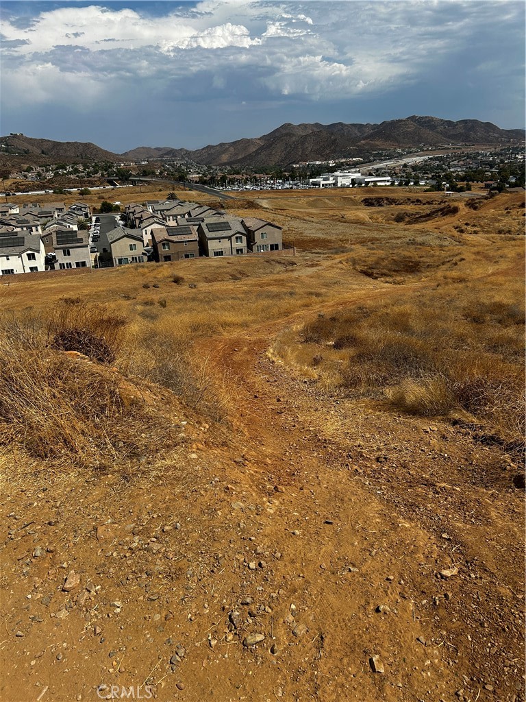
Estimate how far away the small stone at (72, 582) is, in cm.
503.9
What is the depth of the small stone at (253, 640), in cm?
457.0
